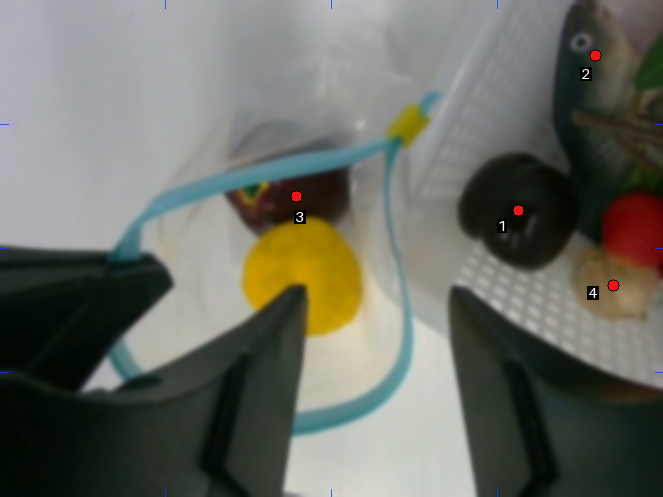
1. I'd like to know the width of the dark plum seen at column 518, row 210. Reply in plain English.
It measures about 6.1 cm.
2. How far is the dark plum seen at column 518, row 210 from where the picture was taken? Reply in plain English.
Approximately 23.9 cm.
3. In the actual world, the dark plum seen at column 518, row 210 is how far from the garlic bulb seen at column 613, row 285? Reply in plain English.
approx 6.5 cm
